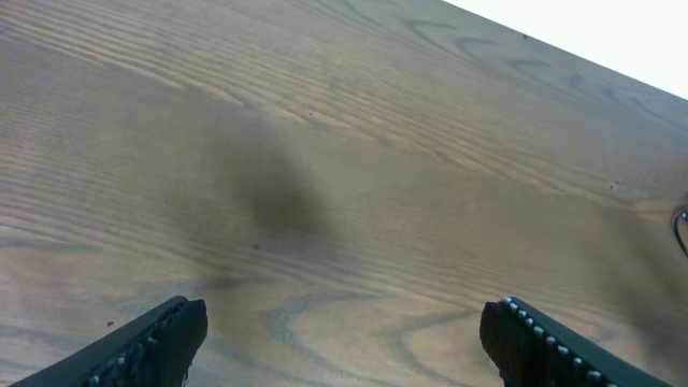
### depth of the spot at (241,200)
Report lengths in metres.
0.335 metres

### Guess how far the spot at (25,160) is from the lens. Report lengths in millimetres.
289 millimetres

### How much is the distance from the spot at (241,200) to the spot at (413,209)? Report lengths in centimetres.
18.7 centimetres

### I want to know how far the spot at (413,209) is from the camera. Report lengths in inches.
15.6 inches

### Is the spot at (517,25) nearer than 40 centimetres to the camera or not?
Nope

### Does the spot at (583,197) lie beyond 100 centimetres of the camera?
Nope

